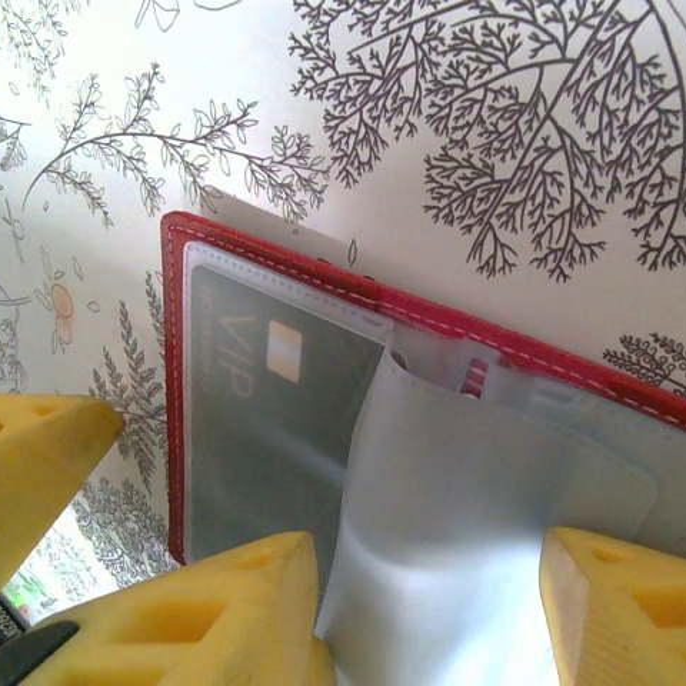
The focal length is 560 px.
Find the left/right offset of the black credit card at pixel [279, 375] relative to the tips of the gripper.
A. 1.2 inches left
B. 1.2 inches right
A. 1.2 inches left
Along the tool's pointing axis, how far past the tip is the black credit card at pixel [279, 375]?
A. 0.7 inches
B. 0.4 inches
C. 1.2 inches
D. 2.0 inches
C. 1.2 inches
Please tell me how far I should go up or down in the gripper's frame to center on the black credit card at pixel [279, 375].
0.7 inches up
